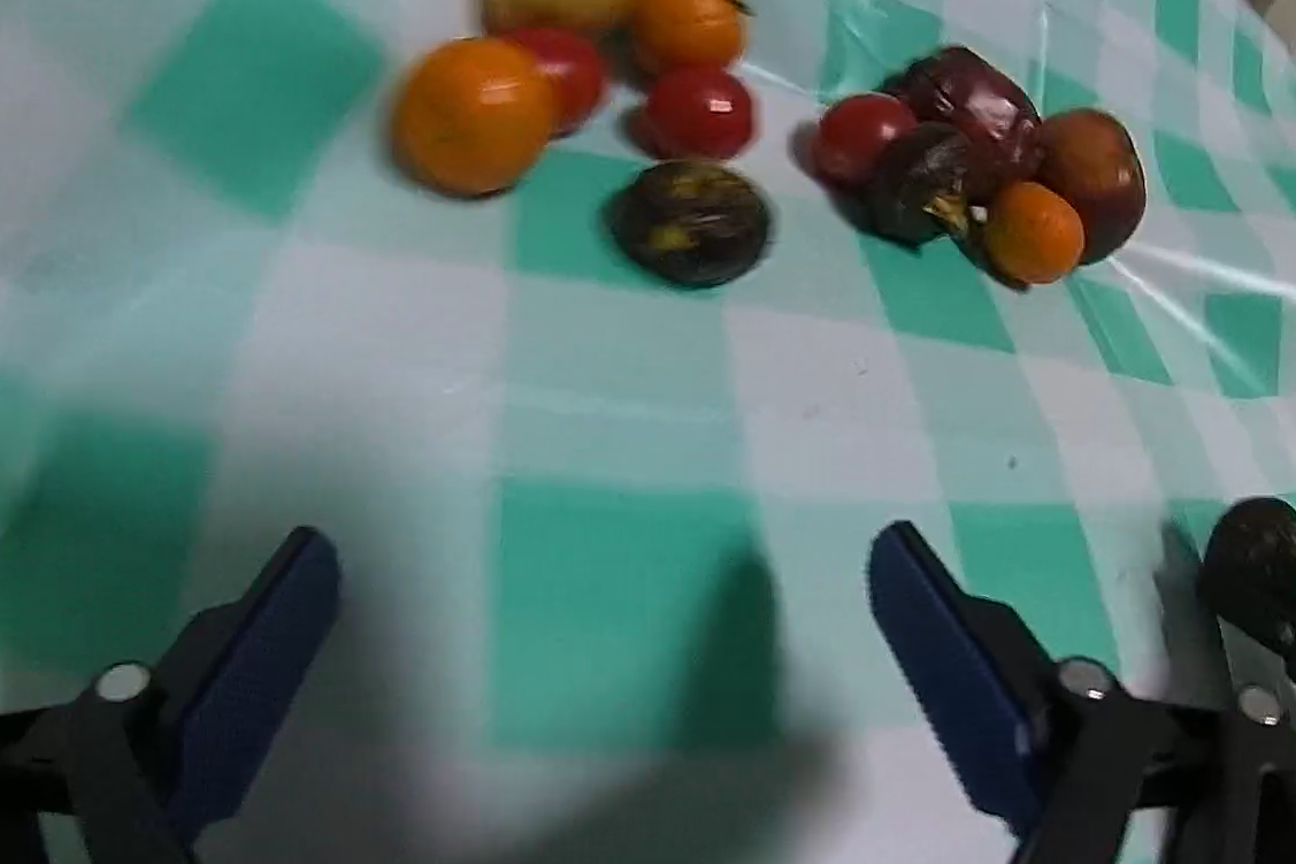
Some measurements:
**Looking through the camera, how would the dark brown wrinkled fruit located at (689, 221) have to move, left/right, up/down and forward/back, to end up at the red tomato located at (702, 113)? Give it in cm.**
0.8 cm to the right, 4.0 cm up and 3.2 cm forward

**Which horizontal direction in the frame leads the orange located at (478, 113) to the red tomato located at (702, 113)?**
right

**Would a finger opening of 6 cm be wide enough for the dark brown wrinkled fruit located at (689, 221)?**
yes

